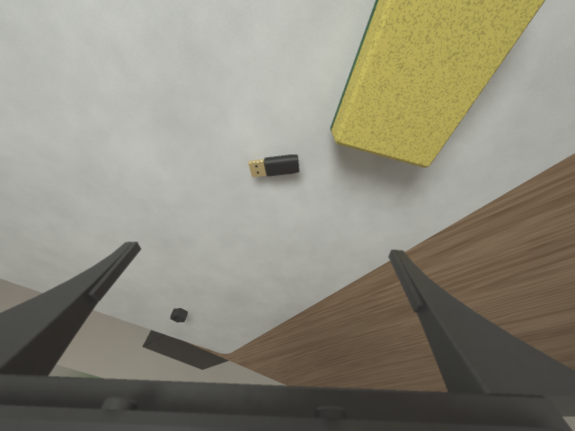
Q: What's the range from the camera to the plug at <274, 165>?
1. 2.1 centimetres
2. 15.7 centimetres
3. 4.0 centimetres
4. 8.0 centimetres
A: 2
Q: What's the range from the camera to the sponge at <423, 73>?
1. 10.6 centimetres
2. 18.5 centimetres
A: 1
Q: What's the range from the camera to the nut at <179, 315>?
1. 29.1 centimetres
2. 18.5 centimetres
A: 1
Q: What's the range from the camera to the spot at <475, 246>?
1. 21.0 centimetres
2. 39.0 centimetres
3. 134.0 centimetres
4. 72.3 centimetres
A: 1
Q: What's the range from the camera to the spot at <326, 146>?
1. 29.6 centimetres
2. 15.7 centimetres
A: 2
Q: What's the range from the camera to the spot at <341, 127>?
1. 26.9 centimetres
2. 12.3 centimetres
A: 2
